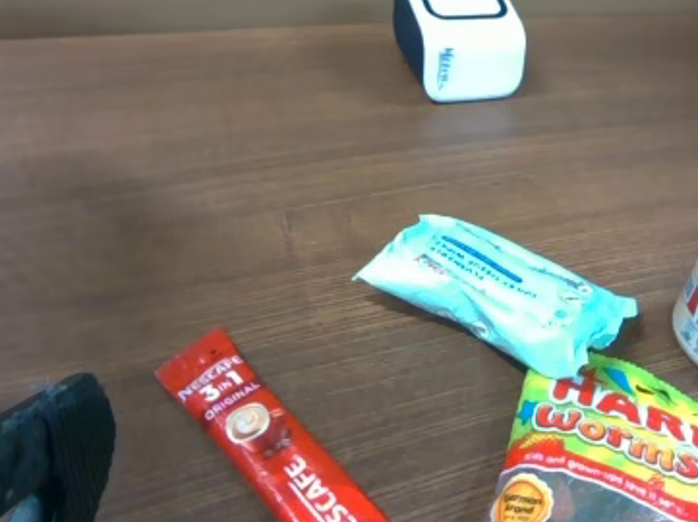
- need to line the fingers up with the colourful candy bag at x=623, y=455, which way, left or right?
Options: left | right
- right
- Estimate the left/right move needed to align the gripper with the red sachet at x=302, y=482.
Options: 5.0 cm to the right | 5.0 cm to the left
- 5.0 cm to the left
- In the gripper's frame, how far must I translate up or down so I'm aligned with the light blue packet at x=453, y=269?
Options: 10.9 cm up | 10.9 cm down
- 10.9 cm down
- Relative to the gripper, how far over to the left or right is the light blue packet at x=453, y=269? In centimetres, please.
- 1.0 cm to the right
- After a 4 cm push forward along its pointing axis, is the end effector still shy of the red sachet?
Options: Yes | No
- Yes
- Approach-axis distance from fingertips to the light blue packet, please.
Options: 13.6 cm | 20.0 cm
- 20.0 cm
